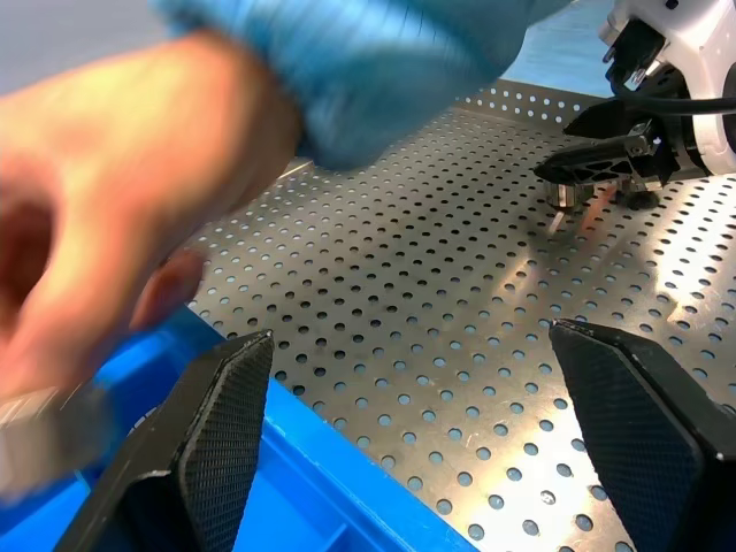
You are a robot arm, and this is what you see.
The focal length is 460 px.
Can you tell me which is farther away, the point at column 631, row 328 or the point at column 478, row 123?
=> the point at column 478, row 123
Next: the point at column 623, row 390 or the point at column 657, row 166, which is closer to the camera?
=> the point at column 623, row 390
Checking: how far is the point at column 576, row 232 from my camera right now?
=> 13.2 inches
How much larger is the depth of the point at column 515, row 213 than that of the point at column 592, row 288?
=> 2.8 inches
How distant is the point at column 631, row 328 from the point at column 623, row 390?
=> 8.5 inches
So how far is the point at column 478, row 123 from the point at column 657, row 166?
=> 10.3 inches
